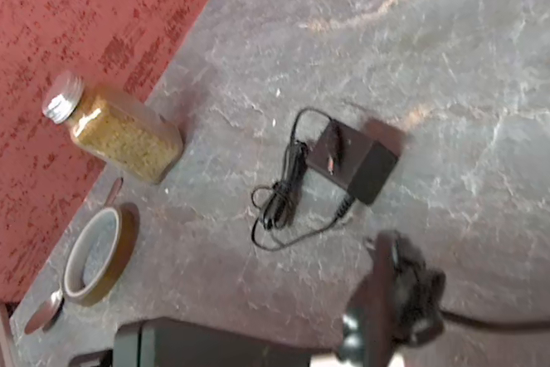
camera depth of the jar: 0.489 metres
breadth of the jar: 0.058 metres
